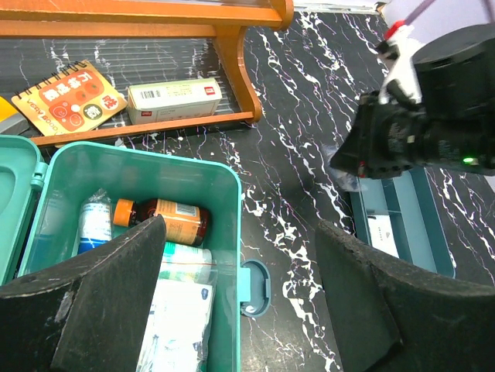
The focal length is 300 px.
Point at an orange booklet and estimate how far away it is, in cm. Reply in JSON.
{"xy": [76, 100], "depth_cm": 37.3}
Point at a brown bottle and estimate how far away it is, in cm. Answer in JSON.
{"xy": [186, 221], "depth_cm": 32.2}
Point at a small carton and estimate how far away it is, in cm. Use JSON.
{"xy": [155, 102], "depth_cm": 36.3}
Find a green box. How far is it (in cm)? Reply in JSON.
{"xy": [85, 167], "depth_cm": 27.3}
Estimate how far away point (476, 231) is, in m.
0.551
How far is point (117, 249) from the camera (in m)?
0.102
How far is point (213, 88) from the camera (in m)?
0.397
